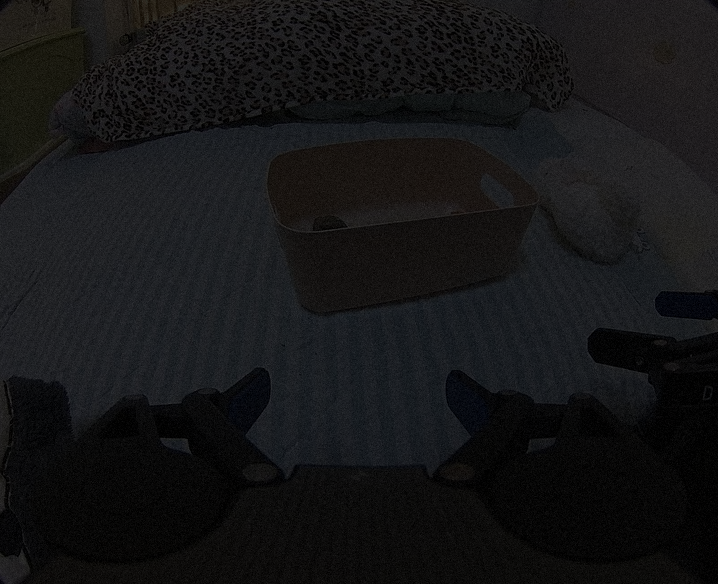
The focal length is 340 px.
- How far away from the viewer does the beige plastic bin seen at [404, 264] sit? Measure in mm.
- 316 millimetres
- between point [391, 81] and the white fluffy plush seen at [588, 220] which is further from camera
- point [391, 81]
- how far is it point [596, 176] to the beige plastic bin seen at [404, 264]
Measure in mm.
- 376 millimetres
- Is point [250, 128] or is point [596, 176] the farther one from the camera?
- point [250, 128]
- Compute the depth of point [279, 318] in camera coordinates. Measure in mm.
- 346 millimetres
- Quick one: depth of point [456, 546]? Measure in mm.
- 40 millimetres
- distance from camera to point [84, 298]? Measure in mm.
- 346 millimetres
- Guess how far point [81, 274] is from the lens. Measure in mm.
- 374 millimetres
